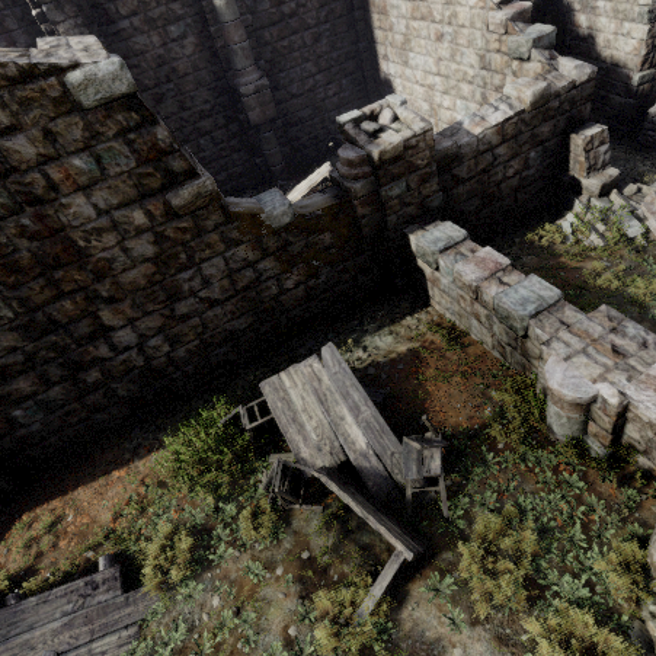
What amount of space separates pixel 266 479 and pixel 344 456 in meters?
1.21

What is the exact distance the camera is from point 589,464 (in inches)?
252

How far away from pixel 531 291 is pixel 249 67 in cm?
1241

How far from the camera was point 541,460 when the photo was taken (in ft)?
21.7

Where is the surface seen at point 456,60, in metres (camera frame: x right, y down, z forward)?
(3.62, -7.55, 12.28)

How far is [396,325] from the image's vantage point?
380 inches

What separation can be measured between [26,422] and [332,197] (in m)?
6.72

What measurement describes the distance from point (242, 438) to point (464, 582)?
4.24 meters

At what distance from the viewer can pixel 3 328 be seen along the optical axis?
24.8 feet

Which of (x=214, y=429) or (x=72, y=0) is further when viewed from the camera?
(x=72, y=0)

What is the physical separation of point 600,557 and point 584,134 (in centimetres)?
894

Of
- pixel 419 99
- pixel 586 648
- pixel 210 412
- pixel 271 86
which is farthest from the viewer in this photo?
pixel 271 86

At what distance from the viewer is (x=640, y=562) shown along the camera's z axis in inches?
208

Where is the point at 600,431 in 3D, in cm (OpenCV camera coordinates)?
(368, 138, 608)

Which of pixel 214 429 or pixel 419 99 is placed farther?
pixel 419 99

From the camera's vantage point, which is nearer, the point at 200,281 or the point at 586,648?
the point at 586,648

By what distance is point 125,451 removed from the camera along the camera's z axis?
30.0ft

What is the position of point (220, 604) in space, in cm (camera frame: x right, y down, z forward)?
(-137, 360, 658)

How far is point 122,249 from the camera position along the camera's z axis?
25.0ft

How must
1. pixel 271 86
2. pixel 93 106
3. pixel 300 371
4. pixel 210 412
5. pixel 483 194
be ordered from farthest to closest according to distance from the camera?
1. pixel 271 86
2. pixel 483 194
3. pixel 210 412
4. pixel 300 371
5. pixel 93 106

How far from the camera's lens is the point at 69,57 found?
6039 millimetres

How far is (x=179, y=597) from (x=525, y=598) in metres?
4.49

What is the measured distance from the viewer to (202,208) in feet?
25.3
